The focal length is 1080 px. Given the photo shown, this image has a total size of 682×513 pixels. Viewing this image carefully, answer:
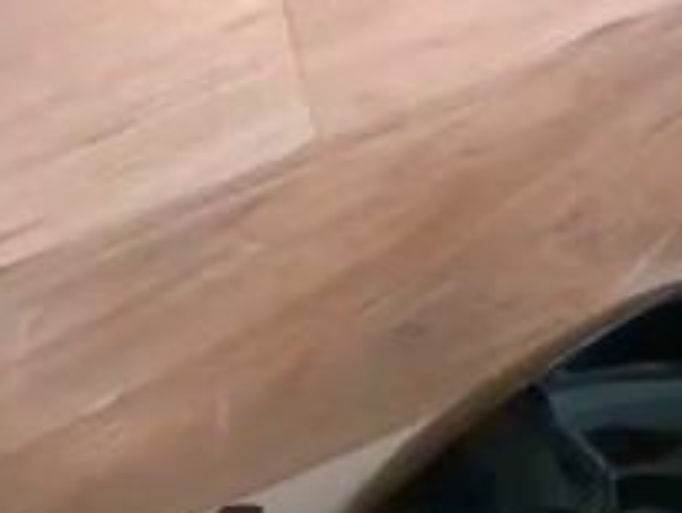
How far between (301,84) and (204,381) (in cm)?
3.7

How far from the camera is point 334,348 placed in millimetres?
133

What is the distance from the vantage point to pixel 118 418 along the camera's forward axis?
0.411 feet

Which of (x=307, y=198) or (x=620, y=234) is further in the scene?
(x=620, y=234)

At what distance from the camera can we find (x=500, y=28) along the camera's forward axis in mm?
120

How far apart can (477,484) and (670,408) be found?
1.22 inches

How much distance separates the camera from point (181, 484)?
13.4cm

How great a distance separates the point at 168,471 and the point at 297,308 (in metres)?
0.026

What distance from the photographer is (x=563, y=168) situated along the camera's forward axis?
0.434ft

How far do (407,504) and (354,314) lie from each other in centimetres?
2.9

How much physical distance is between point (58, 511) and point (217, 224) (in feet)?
0.136

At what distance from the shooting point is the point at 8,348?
0.115 m

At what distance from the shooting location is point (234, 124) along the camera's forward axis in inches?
4.45

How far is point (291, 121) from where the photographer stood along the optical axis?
0.115 metres

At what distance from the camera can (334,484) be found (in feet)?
0.472

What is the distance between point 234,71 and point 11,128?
0.023 m

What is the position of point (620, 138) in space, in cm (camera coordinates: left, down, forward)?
(-3.3, -1.4, 13.3)

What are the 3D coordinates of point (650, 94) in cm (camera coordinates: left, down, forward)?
(-3.6, -1.9, 13.2)

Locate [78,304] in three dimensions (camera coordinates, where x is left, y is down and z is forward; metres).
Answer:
(0.028, 0.005, 0.116)
